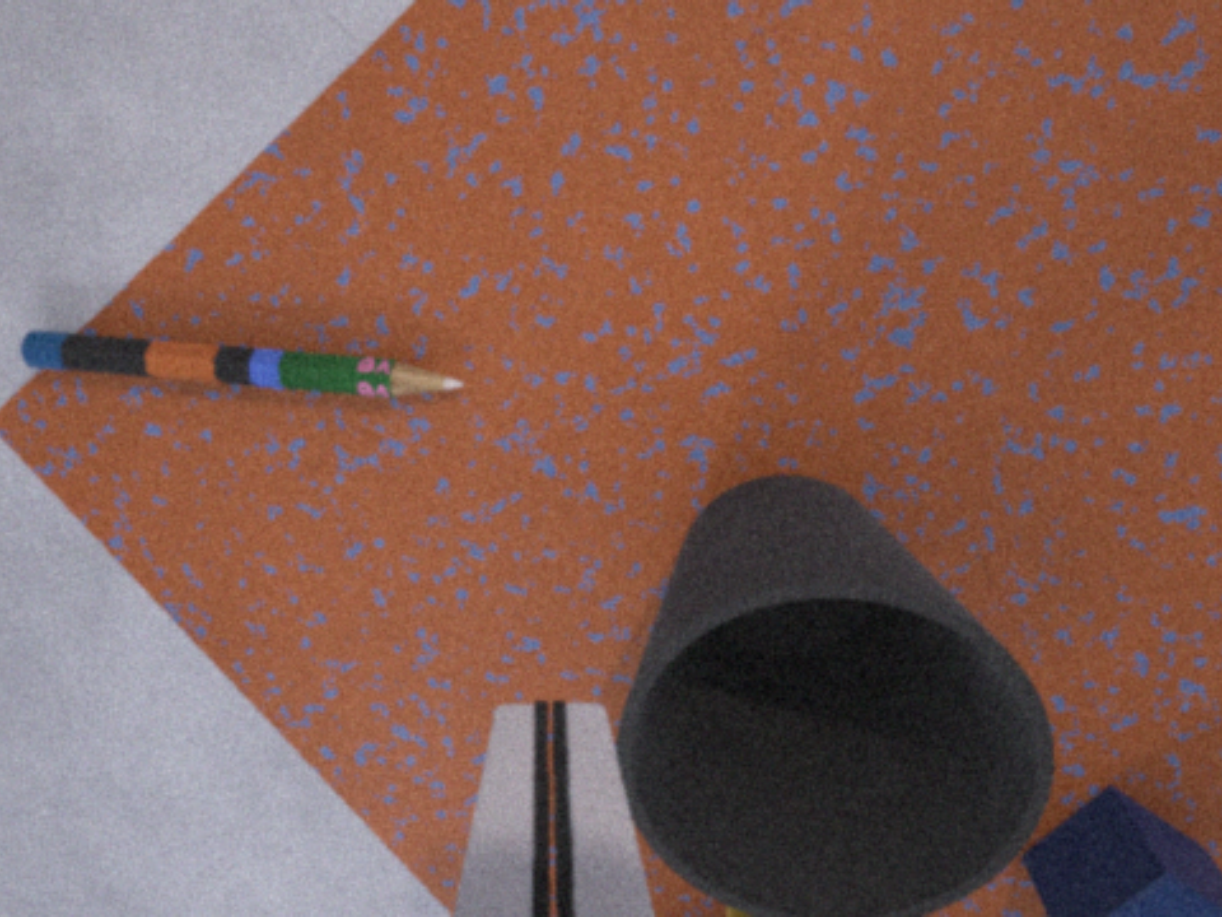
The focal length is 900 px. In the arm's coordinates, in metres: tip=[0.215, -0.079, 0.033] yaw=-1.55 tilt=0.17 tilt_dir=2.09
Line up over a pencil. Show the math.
Pencil: at (227, 365)
Spot straight below the gripper: (614, 435)
Offset right in the image ~ -0.103 m
Offset up in the image ~ 0.019 m
Image right, in the arm's axes = (cos(yaw), sin(yaw)) = (cos(-1.55), sin(-1.55)) = (0.021, -1.000)
Image up, in the arm's axes = (-sin(yaw), cos(yaw)) = (1.000, 0.021)
Move = offset right * image right + offset up * image up = -0.103 * (0.021, -1.000) + 0.019 * (1.000, 0.021) = (0.017, 0.103) m
New position = tip + move = (0.215, -0.079) + (0.017, 0.103) = (0.232, 0.024) m
Distance to move = sqrt(0.017**2 + 0.103**2) = 0.104 m
Lined up before moving (within 0.02 m)? 0.104 >= 0.02, so no
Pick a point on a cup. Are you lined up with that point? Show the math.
Cup: at (826, 719)
Spot straight below the gripper: (614, 435)
Offset right in the image ~ 0.057 m
Offset up in the image ~ -0.064 m
Image right, in the arm's axes = (cos(yaw), sin(yaw)) = (cos(-1.55), sin(-1.55)) = (0.021, -1.000)
Image up, in the arm's axes = (-sin(yaw), cos(yaw)) = (1.000, 0.021)
Move = offset right * image right + offset up * image up = 0.057 * (0.021, -1.000) + (-0.064) * (1.000, 0.021) = (-0.063, -0.058) m
New position = tip + move = (0.215, -0.079) + (-0.063, -0.058) = (0.152, -0.137) m
Distance to move = sqrt((-0.063)**2 + (-0.058)**2) = 0.086 m
Lined up (within 0.02 m)? 0.086 >= 0.02, so no
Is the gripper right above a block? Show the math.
Block: at (1126, 867)
Spot straight below the gripper: (614, 435)
Offset right in the image ~ 0.136 m
Offset up in the image ~ -0.105 m
Image right, in the arm's axes = (cos(yaw), sin(yaw)) = (cos(-1.55), sin(-1.55)) = (0.021, -1.000)
Image up, in the arm's axes = (-sin(yaw), cos(yaw)) = (1.000, 0.021)
Move = offset right * image right + offset up * image up = 0.136 * (0.021, -1.000) + (-0.105) * (1.000, 0.021) = (-0.102, -0.138) m
New position = tip + move = (0.215, -0.079) + (-0.102, -0.138) = (0.113, -0.217) m
Distance to move = sqrt((-0.102)**2 + (-0.138)**2) = 0.172 m
Lined up (within 0.02 m)? 0.172 >= 0.02, so no
